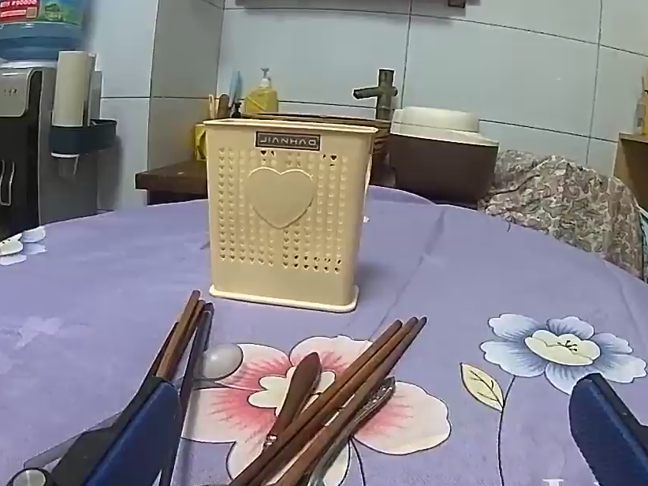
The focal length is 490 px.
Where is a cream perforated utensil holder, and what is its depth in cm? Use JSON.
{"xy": [287, 184], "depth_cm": 38.7}
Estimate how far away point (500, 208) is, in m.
1.017
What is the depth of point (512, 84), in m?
1.369
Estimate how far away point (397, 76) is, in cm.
139.7
